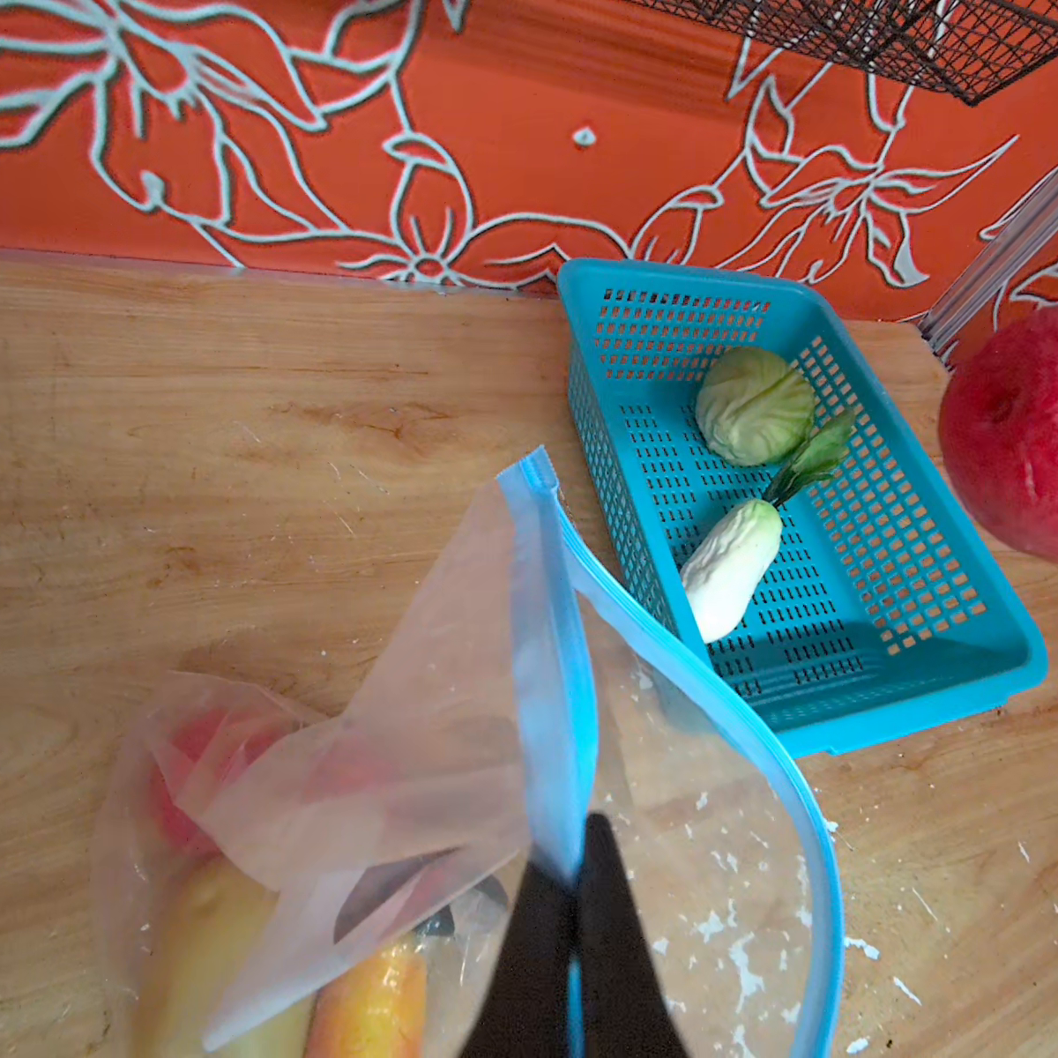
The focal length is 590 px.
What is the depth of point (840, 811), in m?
0.398
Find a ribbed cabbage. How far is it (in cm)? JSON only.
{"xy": [753, 406], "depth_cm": 48.0}
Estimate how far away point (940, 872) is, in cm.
39.7
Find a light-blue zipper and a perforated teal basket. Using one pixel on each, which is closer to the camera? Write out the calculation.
Light-blue zipper: pixel (555, 696), depth ≈ 9.0 cm
Perforated teal basket: pixel (918, 710), depth ≈ 32.7 cm
Comparison: 9.0 < 32.7
Answer: light-blue zipper
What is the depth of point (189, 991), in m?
0.229
